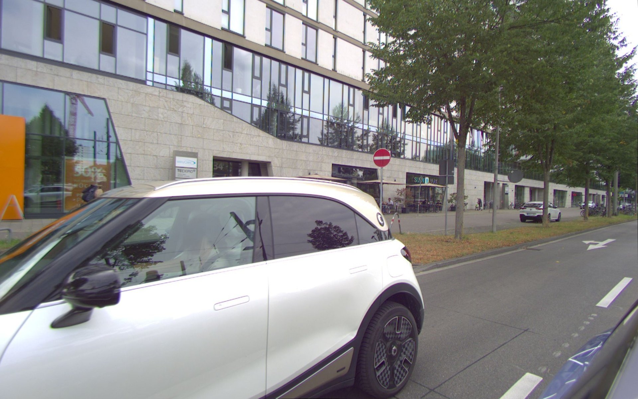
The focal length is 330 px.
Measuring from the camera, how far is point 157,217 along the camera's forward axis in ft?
5.12

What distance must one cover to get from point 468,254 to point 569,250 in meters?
4.26

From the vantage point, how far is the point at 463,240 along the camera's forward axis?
428 inches

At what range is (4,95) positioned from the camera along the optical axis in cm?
1339

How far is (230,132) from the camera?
19729 millimetres

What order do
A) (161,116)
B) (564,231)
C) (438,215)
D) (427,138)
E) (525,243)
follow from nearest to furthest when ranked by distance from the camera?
1. (525,243)
2. (564,231)
3. (161,116)
4. (438,215)
5. (427,138)

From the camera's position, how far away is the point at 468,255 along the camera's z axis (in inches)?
336

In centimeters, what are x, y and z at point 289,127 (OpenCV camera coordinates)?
(-175, -464, 2327)

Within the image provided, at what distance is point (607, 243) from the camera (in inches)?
476

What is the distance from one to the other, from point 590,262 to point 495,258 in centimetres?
223

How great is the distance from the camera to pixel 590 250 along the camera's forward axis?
10.5m

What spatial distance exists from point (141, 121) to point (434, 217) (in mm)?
20378

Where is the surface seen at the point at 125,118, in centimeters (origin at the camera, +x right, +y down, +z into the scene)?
(-926, -364, 1616)

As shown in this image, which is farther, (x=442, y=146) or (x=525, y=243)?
(x=442, y=146)

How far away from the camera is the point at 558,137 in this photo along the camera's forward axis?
14.9 m

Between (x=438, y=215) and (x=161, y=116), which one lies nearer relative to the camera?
(x=161, y=116)

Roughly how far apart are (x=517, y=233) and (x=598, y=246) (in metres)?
2.56

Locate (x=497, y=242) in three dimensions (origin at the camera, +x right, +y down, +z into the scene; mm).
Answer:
(5900, 1444, 10626)

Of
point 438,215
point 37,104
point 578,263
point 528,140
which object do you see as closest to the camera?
point 578,263

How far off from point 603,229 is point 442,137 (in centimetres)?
1957

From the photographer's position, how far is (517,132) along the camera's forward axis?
16234 millimetres

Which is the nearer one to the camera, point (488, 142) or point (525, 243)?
point (525, 243)

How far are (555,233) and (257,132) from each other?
1638 cm
